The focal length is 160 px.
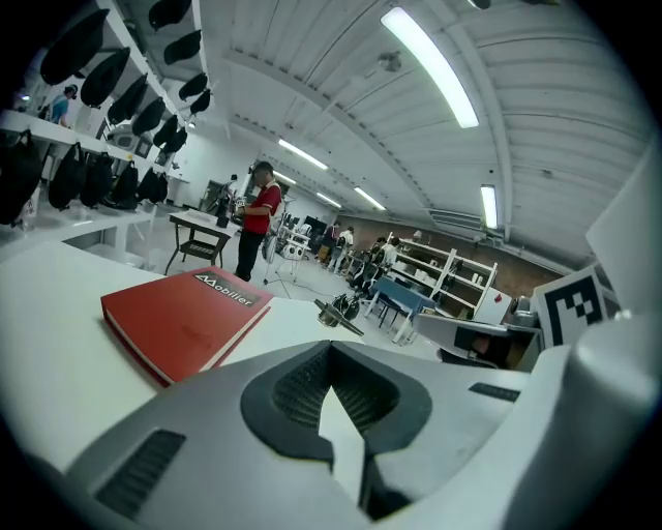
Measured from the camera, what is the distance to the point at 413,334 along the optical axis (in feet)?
7.259

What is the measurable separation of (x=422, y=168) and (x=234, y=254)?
383.6 centimetres

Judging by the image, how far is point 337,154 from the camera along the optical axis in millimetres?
3202

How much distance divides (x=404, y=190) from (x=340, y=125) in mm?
2292

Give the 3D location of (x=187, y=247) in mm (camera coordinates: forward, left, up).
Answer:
(1349, 1536, 179)

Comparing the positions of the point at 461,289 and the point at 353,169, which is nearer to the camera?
the point at 461,289

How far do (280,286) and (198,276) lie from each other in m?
2.260

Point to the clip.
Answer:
[337, 312]

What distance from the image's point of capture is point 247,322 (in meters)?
0.214

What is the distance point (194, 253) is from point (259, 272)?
3.893 ft

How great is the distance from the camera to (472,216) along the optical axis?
265.3cm

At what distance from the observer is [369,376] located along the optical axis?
0.068 m

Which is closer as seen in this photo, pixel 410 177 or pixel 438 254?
pixel 410 177

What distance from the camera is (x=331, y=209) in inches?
210.46

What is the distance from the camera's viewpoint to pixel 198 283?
228 mm

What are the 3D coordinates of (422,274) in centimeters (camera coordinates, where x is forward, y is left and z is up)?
(348.3, -227.8, -25.7)

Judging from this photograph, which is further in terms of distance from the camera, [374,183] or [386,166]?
[374,183]

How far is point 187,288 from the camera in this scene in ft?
0.664
